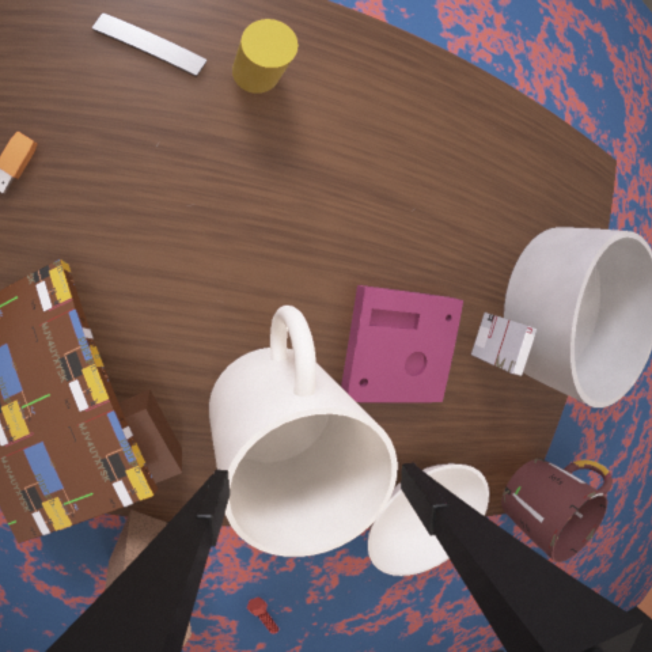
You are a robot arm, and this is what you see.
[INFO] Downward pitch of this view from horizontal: 68°
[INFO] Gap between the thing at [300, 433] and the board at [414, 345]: 0.5cm
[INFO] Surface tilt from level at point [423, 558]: 58°
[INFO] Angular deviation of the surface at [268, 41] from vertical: 90°
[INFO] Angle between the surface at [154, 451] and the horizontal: 0°
